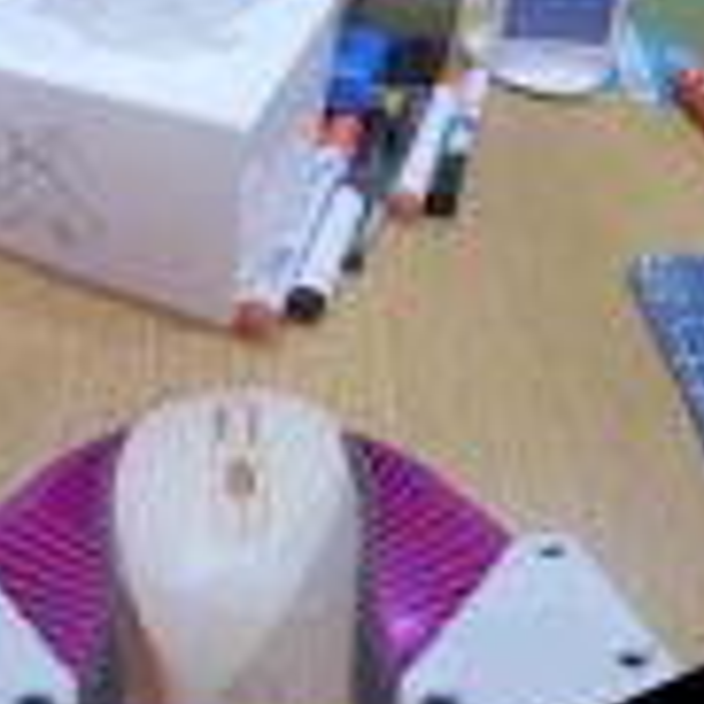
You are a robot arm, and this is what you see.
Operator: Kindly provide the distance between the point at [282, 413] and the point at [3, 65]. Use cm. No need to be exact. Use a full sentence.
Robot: distance from the point at [282, 413] to the point at [3, 65] is roughly 15 cm
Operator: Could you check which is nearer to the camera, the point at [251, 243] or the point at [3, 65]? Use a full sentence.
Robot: Out of the point at [251, 243] and the point at [3, 65], closest to the camera is the point at [3, 65].
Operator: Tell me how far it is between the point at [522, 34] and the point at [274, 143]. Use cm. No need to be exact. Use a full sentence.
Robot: The straight-line distance between the point at [522, 34] and the point at [274, 143] is 25 cm.
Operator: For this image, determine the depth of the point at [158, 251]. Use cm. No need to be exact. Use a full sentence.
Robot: The camera is separated from the point at [158, 251] by 23 cm.
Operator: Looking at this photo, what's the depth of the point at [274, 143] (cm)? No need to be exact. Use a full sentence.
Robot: Seen from the camera, the point at [274, 143] lies at a depth of 22 cm.
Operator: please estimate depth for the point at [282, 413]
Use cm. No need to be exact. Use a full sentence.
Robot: From where the picture was taken, the point at [282, 413] is about 15 cm away.
